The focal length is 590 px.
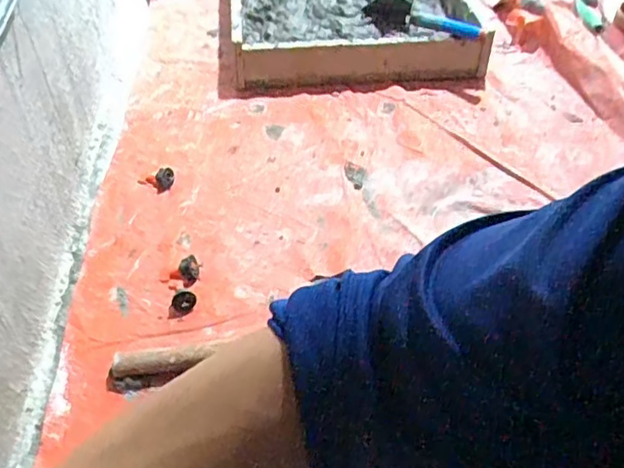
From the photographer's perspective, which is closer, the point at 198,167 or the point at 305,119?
the point at 198,167

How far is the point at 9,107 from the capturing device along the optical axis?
0.73 meters

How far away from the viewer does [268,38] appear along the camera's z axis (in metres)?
1.35

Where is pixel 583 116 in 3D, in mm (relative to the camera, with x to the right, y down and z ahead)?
(569, -247, 1243)

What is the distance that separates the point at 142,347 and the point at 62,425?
132mm

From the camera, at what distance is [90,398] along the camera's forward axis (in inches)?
28.60

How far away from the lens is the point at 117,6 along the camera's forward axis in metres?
1.39

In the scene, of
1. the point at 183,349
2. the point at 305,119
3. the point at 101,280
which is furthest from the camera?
the point at 305,119

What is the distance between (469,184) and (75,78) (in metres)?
0.71

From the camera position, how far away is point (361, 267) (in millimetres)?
889

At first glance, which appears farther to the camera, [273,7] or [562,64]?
[273,7]

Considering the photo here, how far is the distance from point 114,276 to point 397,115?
654 millimetres

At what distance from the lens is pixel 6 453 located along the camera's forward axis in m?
0.64

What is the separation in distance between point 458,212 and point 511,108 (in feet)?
1.29

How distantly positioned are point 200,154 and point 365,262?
1.299 ft

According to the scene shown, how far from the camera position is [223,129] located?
114.6 centimetres

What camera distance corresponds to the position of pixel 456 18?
1.32 meters

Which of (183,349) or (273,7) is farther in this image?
(273,7)

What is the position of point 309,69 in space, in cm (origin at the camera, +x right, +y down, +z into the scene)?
(-0.6, -34.2, 123.8)

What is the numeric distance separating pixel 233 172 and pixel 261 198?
73 mm

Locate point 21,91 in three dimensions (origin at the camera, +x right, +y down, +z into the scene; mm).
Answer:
(-385, -189, 786)

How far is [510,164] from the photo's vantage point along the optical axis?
1.13 metres

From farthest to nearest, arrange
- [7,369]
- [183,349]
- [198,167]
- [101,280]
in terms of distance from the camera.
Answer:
1. [198,167]
2. [101,280]
3. [183,349]
4. [7,369]
